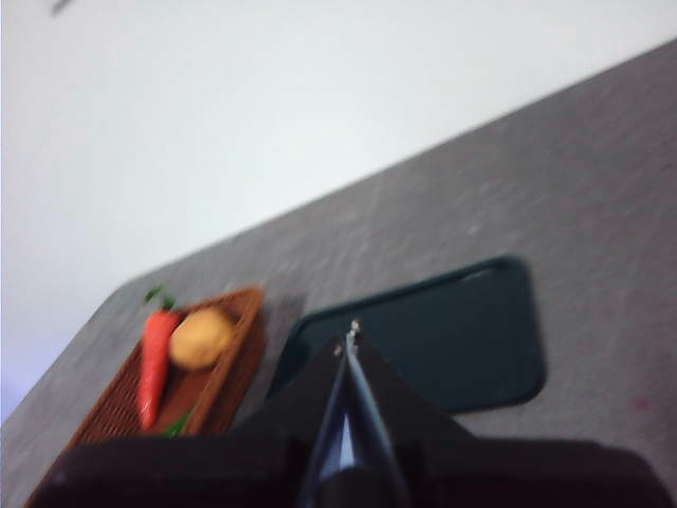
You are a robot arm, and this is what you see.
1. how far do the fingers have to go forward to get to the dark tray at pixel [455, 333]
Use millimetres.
250
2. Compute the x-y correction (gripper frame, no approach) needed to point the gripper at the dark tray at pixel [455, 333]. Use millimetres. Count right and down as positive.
[+96, +146]
